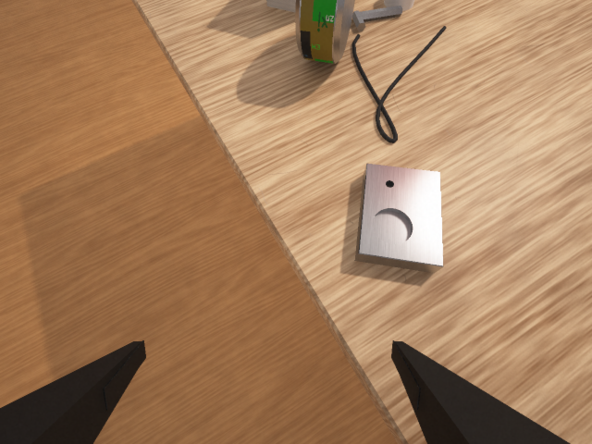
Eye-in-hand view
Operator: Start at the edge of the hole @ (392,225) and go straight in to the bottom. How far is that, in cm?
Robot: 0.4
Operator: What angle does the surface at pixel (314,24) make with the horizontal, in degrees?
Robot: 82
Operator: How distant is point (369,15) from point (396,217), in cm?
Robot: 22.4
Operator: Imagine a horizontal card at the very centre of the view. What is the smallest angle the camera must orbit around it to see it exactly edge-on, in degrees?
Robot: 65
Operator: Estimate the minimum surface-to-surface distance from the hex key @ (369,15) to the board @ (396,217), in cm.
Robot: 16.8
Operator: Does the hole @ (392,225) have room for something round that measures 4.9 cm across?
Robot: No.
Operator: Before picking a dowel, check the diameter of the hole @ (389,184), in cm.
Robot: 0.6
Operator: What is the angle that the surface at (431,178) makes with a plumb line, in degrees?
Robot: 90
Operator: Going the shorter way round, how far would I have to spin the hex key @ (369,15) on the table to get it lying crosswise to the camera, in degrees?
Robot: 10
